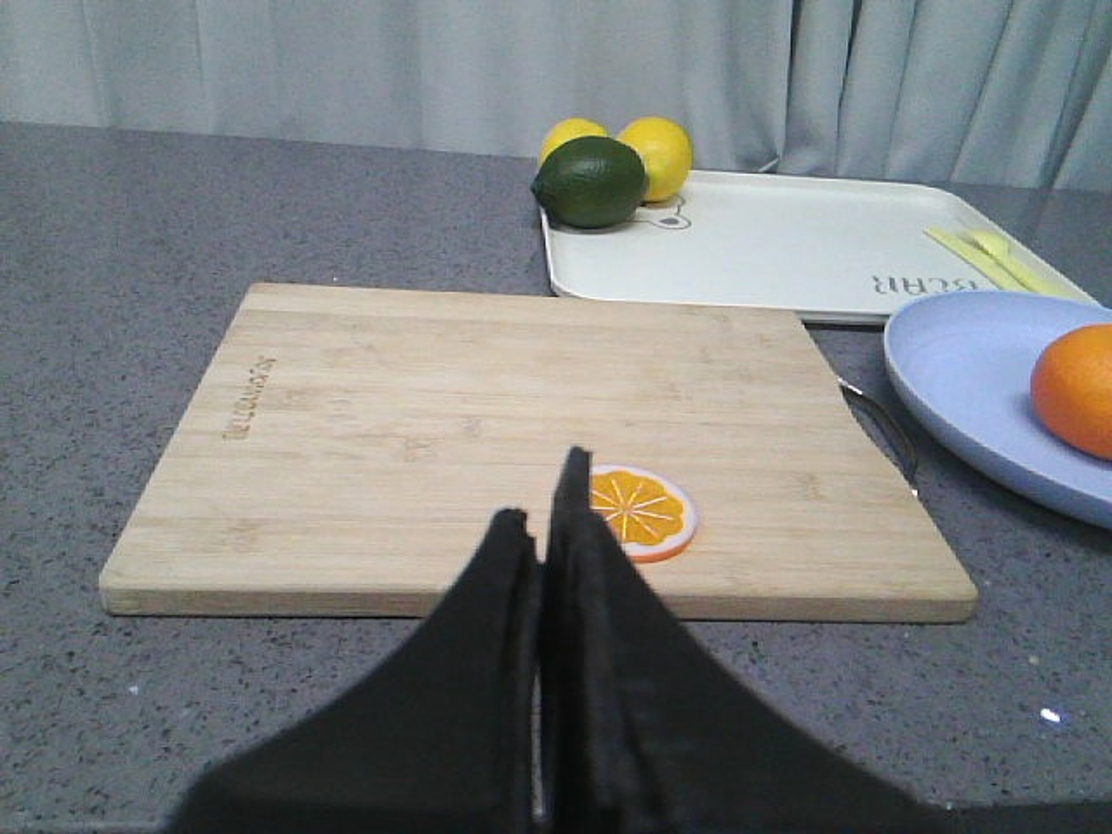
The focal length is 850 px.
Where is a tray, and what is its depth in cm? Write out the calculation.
Pixel: (781, 242)
Opposite edges: (543, 232), (1048, 265)
Span in the image = √((1048 - 543)² + (265 - 232)²) = 506 px
Physical span ≈ 37.8 cm
Depth = focal length · physical span / span in the image = 850 · 37.8 / 506 = 63.5 cm
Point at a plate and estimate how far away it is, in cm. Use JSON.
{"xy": [975, 393], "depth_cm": 49.6}
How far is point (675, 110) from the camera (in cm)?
79.8
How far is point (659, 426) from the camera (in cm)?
41.2
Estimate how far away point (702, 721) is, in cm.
6.9
